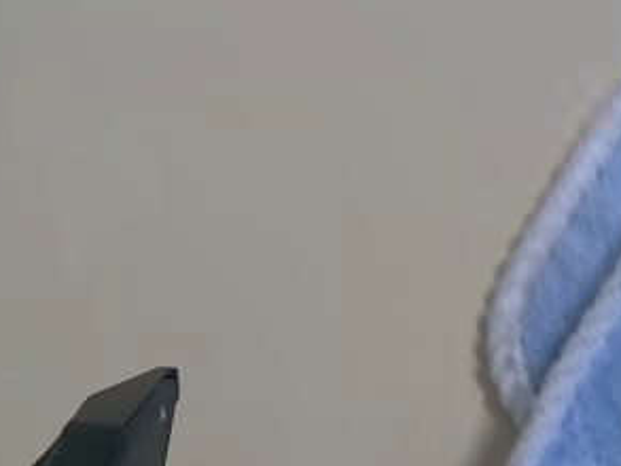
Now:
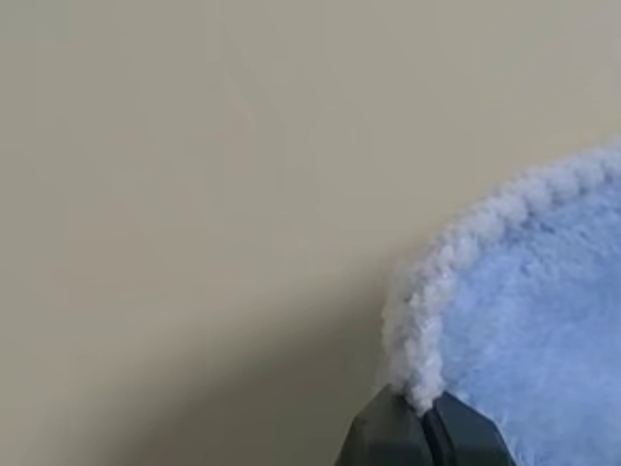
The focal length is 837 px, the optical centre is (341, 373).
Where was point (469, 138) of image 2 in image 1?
[485, 82]
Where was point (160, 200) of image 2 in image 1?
[248, 224]
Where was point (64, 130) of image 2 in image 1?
[161, 194]
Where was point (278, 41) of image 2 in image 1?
[302, 60]
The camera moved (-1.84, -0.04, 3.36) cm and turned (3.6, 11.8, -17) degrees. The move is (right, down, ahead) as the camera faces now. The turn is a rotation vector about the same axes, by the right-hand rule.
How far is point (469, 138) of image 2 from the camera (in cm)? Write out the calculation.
In image 1: (485, 82)
Lens distortion: small
Without the rotation = (485, 82) rotated by (-3.6, -11.8, 17) degrees = (380, 172)
Shift in x = 380 - 469 = -89 px
Pixels from centre = 380 - 341 = 39 px
Depth = (focal length · move right - pixels from centre · move ahead) / shift = (837 · (-1.84) - 39 · 3.36) / (-89) = (-1540.08 - 131.04) / (-89) = -1671.12 / (-89) = 18.8 cm
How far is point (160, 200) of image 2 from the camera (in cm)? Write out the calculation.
In image 1: (248, 224)
Lens distortion: small
Without the rotation = (248, 224) rotated by (-3.6, -11.8, 17) degrees = (114, 225)
Shift in x = 114 - 160 = -46 px
Pixels from centre = 114 - 341 = -227 px
Depth = (focal length · move right - pixels from centre · move ahead) / shift = (837 · (-1.84) - (-227) · 3.36) / (-46) = (-1540.08 - (-762.72)) / (-46) = -777.36 / (-46) = 16.9 cm
